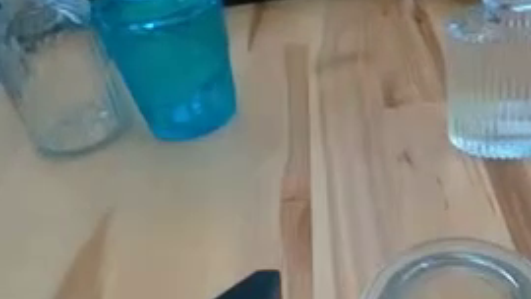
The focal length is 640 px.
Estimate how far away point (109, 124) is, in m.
0.371
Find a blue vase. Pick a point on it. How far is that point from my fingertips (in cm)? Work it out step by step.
Where the fingertips would meet: pixel (417, 295), depth ≈ 10.9 cm
Blue vase: pixel (160, 8), depth ≈ 32.6 cm
Forward = object depth - fingertip depth = 32.6 - 10.9 = 21.7 cm
Right of the fingertips ≈ -11.1 cm
Down from the fingertips ≈ -11.0 cm
Distance = √(forward² + right² + down²) = √(21.7² + (-11.1)² + (-11.0)²) = 26.7 cm
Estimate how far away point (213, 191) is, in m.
0.330
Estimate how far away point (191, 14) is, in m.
0.332
